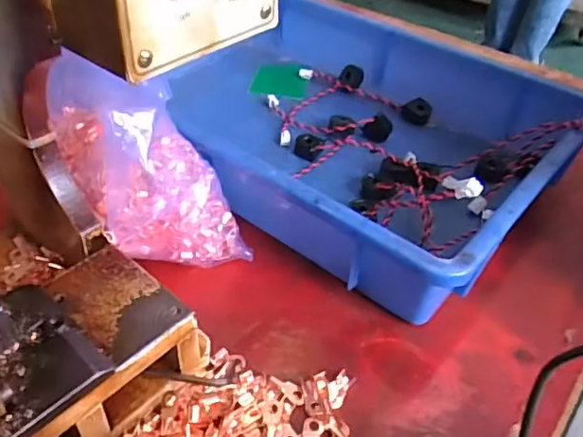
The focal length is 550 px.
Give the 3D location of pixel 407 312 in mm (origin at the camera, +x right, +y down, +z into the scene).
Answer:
(79, 64, 383)

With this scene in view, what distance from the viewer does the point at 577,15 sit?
2.304 meters

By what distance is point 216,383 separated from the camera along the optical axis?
1.103 ft

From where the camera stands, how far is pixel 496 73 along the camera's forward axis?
53.2cm

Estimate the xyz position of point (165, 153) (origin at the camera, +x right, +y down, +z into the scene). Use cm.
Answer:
(-8.8, -4.5, 37.7)

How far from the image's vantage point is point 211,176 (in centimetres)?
39.6

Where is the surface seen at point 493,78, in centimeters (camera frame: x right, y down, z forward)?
(19.0, -13.2, 53.4)

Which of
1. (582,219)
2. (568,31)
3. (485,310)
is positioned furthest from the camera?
(568,31)

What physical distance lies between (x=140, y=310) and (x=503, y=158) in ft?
1.198

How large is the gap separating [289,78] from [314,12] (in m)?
0.083

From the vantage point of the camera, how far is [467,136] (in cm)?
56.2

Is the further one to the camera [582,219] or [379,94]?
[379,94]

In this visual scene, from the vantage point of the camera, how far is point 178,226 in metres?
0.384

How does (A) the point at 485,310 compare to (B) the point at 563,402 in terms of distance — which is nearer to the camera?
(B) the point at 563,402

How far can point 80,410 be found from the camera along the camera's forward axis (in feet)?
0.887

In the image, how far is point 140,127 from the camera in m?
0.307

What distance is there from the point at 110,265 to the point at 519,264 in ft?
1.019

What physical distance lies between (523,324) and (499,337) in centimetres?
2.5

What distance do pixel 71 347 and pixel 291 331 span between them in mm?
155

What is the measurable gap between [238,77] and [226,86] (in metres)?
0.028

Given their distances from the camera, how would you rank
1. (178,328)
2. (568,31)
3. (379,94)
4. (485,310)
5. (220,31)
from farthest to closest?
(568,31), (379,94), (485,310), (178,328), (220,31)

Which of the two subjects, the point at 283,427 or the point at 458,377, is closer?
the point at 283,427

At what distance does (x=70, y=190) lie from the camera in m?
0.339
